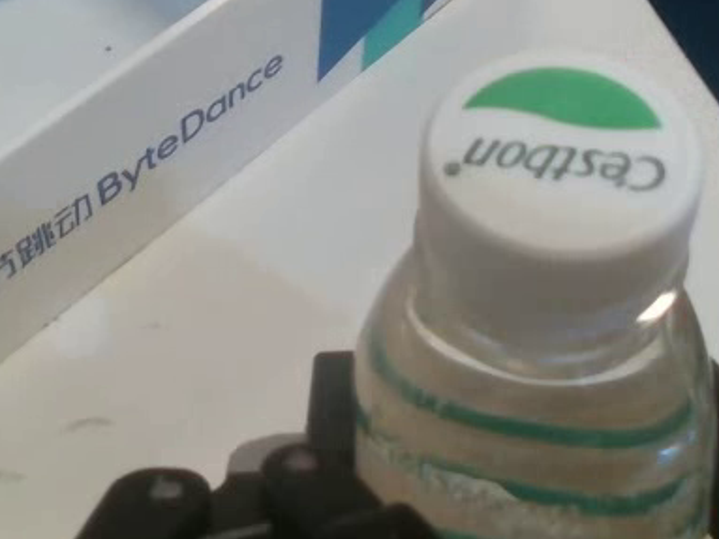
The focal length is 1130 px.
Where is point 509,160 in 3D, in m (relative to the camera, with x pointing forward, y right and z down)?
(0.139, 0.018, -0.013)

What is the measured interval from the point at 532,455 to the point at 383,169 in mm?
230

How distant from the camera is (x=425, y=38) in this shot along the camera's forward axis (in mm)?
412

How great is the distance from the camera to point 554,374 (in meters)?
0.149

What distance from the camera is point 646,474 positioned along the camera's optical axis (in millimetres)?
155

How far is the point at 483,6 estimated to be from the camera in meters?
0.423

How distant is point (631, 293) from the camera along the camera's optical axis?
0.138m

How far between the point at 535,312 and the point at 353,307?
20.9 centimetres

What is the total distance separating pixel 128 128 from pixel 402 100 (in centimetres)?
12.1

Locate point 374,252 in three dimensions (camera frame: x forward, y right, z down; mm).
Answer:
(360, 5, -5)

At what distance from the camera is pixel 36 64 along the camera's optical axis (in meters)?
0.388

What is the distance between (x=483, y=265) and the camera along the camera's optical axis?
13.7cm

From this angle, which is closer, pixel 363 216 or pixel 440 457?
pixel 440 457

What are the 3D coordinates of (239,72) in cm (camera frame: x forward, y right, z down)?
(33.3, -3.6, -5.9)

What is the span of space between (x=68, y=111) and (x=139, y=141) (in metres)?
0.036

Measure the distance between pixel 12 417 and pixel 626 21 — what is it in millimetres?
261

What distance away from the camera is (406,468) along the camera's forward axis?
0.164 meters

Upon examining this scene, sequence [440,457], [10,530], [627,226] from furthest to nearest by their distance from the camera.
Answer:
1. [10,530]
2. [440,457]
3. [627,226]

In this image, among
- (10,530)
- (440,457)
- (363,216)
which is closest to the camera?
(440,457)

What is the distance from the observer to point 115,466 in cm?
31.2

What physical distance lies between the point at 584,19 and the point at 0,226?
237mm

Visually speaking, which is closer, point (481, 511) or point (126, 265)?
point (481, 511)

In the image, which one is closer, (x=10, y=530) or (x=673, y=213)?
(x=673, y=213)
